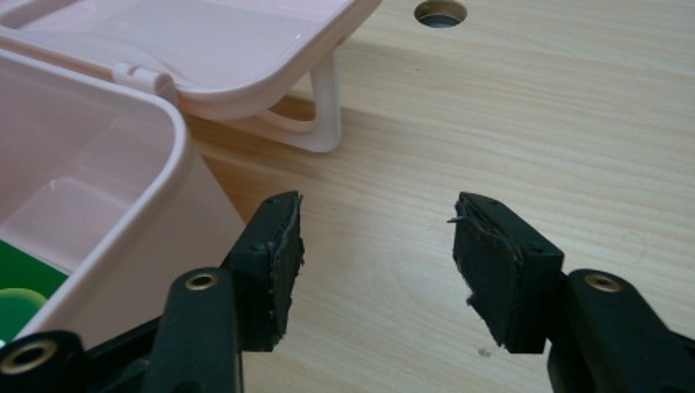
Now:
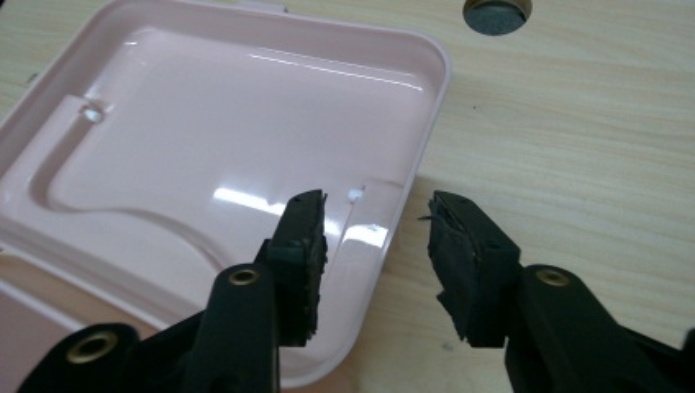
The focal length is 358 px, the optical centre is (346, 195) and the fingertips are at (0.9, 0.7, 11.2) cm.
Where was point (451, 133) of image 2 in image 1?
[396, 85]
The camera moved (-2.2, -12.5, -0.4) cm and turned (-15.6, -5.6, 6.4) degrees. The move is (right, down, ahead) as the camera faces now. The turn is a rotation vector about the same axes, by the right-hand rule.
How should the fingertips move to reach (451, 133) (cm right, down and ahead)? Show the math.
In image 1: (396, 85)
Lens distortion: small
Corrected for the turn = (396, 85) rotated by (15.6, 5.6, -6.4) degrees = (421, -46)
Parallax in y = -46 - 133 = -179 px
Pixels from centre = -46 - 195 = -241 px
Depth = (focal length * move down - pixels from centre * move ahead) / parallax = (358 * (-12.5) - (-241) * (-0.4)) / (-179) = (-4475 - 96.4) / (-179) = -4571.4 / (-179) = 25.5 cm
Right of the camera = (x - centre x) * depth / focal length = (451 - 346) * 25.5 / 358 = 7.5 cm
Down from the camera = (y - centre y) * depth / focal length = (133 - 195) * 25.5 / 358 = -4.4 cm
Offset = (right, down, depth) - fingertips = (7.5, -4.4, 25.5) - (0.9, 0.7, 11.2) = (6.6, -5.1, 14.3) cm
If I closed now, would that point be between the fingertips? no
